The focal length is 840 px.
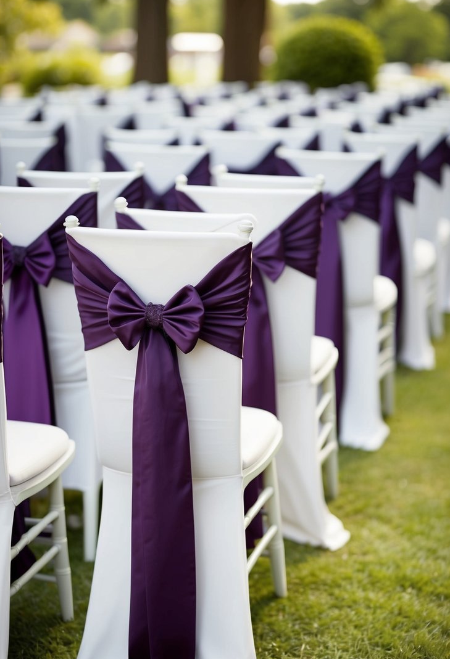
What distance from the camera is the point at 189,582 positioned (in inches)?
84.1

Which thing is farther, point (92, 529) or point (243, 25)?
point (243, 25)

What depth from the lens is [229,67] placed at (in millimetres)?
16392

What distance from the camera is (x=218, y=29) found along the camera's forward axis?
46541mm

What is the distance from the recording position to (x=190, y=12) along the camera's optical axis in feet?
189

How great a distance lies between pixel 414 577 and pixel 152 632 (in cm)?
104

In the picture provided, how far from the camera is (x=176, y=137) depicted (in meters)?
4.69

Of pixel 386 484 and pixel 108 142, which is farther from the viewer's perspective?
pixel 108 142

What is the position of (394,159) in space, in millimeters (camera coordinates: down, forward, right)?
(-896, 4443, 893)

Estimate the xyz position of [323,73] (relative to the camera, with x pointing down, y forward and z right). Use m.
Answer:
(-4.11, 13.51, 1.57)

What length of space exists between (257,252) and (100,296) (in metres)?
0.81

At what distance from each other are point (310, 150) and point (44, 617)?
281 centimetres

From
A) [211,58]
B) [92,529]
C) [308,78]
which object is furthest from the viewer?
[211,58]

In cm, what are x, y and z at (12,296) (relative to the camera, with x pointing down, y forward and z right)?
(-11, 278, -70)

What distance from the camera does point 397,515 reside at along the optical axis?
3.22 meters

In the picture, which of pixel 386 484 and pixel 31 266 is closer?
pixel 31 266

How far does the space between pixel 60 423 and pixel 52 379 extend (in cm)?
17

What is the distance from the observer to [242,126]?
18.1ft

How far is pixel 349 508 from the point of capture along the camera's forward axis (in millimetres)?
3299

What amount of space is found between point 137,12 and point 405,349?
11.8 m

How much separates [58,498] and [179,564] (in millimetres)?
470

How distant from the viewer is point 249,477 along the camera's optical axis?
2.25 meters

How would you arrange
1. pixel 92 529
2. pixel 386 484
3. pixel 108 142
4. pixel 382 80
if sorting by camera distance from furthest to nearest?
pixel 382 80 → pixel 108 142 → pixel 386 484 → pixel 92 529
